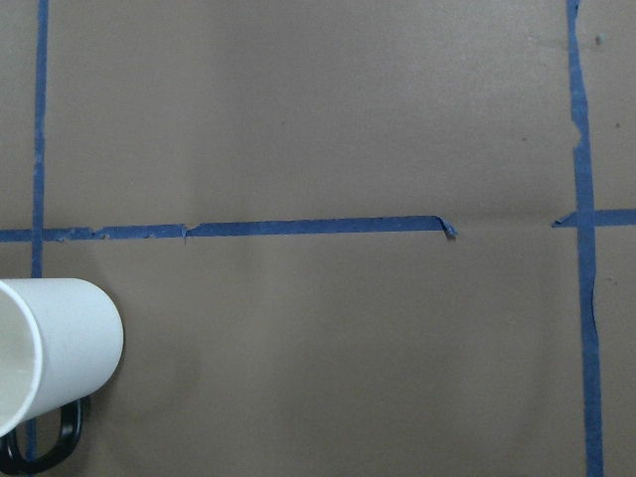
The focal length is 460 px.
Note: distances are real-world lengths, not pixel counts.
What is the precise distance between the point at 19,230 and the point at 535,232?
38.1 cm

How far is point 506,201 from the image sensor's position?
0.963ft

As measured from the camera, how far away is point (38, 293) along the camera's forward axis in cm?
27.9

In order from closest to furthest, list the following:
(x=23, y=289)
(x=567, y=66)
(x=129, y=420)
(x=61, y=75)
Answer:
1. (x=23, y=289)
2. (x=567, y=66)
3. (x=129, y=420)
4. (x=61, y=75)

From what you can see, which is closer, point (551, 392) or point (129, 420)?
point (551, 392)

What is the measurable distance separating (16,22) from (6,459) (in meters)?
0.334

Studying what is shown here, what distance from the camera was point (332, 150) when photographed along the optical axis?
12.52 inches

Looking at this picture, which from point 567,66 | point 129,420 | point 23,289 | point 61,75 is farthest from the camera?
point 61,75

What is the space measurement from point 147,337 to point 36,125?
194mm

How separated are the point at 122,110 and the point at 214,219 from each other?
0.114 m

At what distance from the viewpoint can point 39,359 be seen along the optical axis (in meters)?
0.255

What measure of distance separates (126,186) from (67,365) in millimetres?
135

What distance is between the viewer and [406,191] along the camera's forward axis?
1.005ft

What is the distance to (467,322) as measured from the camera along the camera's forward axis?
29.4cm

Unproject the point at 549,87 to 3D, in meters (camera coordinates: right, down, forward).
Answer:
(0.147, -0.095, 0.293)

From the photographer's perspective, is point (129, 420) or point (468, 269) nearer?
point (468, 269)

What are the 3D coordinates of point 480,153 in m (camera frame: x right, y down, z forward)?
(0.105, -0.054, 0.298)

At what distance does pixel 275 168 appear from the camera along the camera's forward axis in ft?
1.068

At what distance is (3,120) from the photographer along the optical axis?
1.223 ft

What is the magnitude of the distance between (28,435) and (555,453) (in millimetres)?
372

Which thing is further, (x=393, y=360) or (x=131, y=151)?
(x=131, y=151)

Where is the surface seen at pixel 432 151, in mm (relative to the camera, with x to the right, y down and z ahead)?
(75, -57, 305)

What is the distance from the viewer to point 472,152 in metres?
0.299
